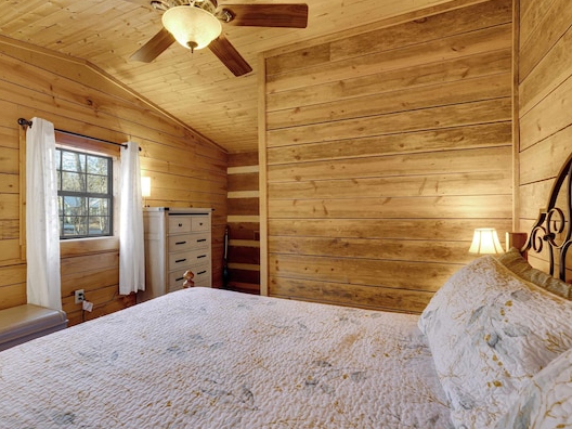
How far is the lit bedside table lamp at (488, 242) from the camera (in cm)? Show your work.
Edge pixels: (468, 250), (503, 250)
Actual span ≈ 23.3 cm
Span in pixels = 503 − 468 = 35 px
Focal length ≈ 300 px
Depth = focal length × actual span / span in pixels = 300 × 23.3 / 35 = 199.7 cm
